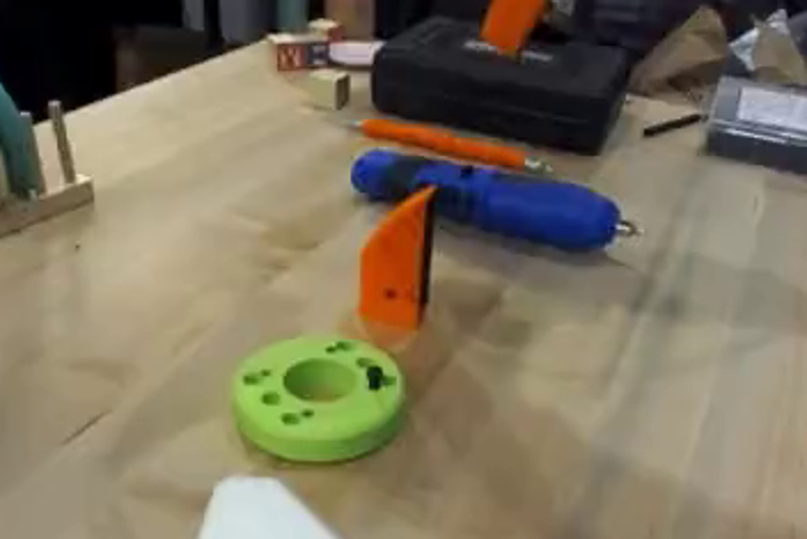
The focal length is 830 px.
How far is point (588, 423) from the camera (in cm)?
45.7
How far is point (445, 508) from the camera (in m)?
0.39
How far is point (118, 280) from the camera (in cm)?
53.1
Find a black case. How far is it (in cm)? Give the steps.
Position in the image: (542, 99)
Endpoints: (374, 61), (620, 104)
Span in pixels = sqrt((620 - 374)^2 + (104 - 61)^2) = 250 px
Actual span: about 23.4 cm
Distance = focal length * actual span / span in pixels = 830 * 23.4 / 250 = 77.7 cm
